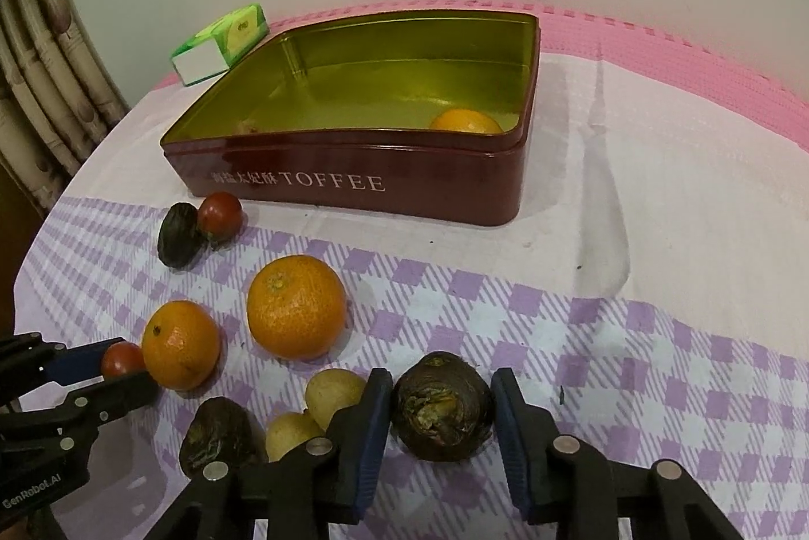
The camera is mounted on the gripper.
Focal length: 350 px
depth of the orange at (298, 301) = 120 mm
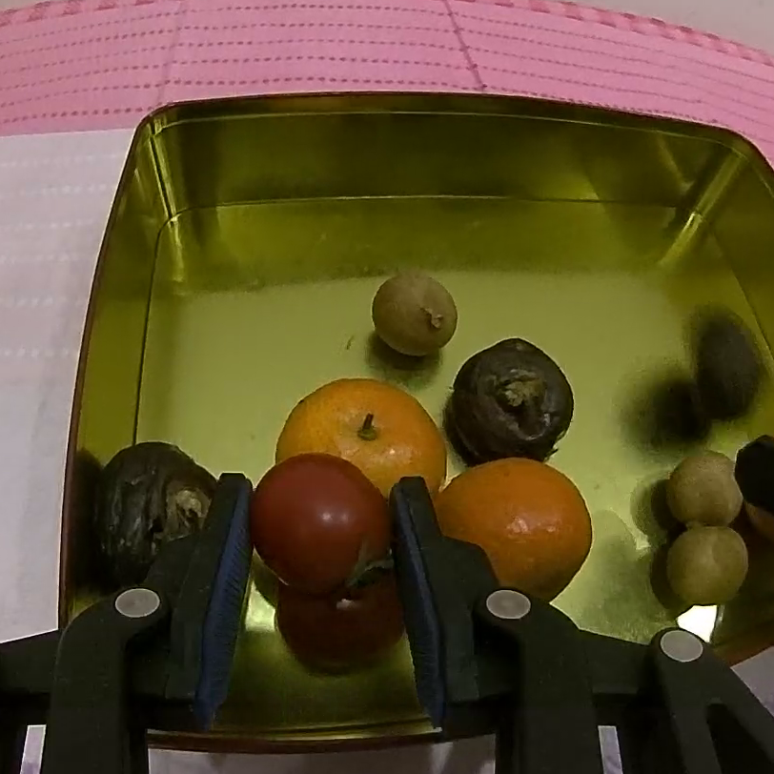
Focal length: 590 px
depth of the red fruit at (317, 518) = 104 mm
